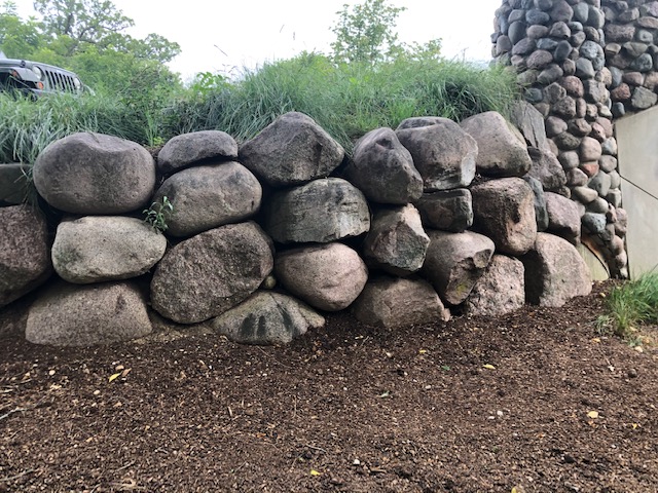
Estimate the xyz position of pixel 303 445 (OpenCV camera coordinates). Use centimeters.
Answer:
(-10, 77, 188)

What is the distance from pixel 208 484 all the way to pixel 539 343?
2046 mm

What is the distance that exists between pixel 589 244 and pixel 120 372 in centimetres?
381

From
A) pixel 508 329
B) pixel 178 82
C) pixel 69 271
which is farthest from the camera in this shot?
pixel 178 82

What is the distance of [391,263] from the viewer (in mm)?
2822

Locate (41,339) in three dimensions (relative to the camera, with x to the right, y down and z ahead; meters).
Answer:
(-1.44, 0.47, 2.43)

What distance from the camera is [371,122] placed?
11.2 feet

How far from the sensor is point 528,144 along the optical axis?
3900 millimetres

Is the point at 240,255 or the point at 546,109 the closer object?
the point at 240,255

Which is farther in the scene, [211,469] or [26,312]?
[26,312]

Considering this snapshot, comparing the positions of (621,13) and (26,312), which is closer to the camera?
(26,312)

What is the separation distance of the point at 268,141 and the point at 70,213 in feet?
3.69

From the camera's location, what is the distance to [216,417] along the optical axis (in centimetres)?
203

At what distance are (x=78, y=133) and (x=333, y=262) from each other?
1518mm

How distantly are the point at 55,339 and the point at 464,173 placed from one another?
2494mm

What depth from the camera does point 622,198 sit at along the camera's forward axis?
4.62m

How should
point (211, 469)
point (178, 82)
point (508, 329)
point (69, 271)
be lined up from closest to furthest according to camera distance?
point (211, 469), point (69, 271), point (508, 329), point (178, 82)

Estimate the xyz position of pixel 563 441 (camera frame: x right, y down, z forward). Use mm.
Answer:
(936, 777, 1931)

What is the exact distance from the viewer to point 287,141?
2.73m

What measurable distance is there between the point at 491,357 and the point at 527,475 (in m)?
0.97

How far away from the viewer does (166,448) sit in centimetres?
182

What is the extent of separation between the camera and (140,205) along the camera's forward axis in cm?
261

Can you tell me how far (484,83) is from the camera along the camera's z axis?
3.77m
